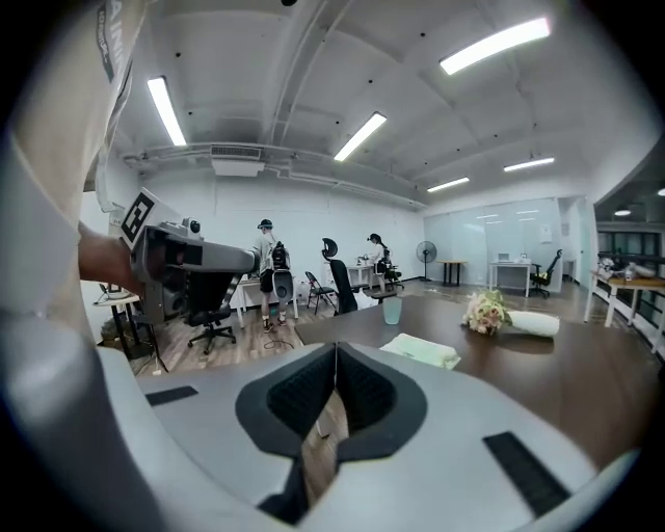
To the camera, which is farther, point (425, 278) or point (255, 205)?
point (425, 278)

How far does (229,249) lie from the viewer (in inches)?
5.72

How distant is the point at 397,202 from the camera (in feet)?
16.813

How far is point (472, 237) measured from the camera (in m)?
3.899

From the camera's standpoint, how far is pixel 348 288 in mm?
1364

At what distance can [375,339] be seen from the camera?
512mm

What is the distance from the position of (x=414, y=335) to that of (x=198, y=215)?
4003 millimetres

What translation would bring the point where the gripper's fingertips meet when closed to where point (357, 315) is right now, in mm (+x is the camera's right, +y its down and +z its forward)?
(111, 193, 648)

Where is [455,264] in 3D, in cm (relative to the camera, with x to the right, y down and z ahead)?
(385.3, -5.2, 438.1)

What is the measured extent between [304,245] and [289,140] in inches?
96.50

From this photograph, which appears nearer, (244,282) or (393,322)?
(393,322)

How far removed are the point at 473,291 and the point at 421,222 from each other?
11.132 ft

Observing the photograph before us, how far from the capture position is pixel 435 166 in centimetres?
381.3

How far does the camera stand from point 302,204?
3647 millimetres

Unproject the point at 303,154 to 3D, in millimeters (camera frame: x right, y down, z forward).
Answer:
(-753, -2541, 3074)

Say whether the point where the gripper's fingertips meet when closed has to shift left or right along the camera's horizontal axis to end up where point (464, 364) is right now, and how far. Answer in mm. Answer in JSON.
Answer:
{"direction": "right", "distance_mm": 345}

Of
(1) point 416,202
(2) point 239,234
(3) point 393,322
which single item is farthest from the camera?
(1) point 416,202

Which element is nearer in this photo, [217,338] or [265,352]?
[265,352]

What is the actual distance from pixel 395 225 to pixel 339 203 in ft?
7.121

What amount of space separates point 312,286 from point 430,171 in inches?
194.74

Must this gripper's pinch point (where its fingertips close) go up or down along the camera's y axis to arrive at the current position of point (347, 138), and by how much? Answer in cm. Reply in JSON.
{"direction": "up", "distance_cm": 292.1}

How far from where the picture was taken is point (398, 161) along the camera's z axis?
3989 millimetres

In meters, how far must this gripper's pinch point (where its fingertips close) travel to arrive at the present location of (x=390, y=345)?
0.364

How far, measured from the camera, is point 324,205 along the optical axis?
12.846 feet

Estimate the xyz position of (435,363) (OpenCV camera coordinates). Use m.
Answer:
(0.217, 0.213, 0.277)

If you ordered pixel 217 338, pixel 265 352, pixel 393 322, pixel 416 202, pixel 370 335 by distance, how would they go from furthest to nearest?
1. pixel 416 202
2. pixel 217 338
3. pixel 265 352
4. pixel 393 322
5. pixel 370 335

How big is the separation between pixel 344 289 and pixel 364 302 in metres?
0.374
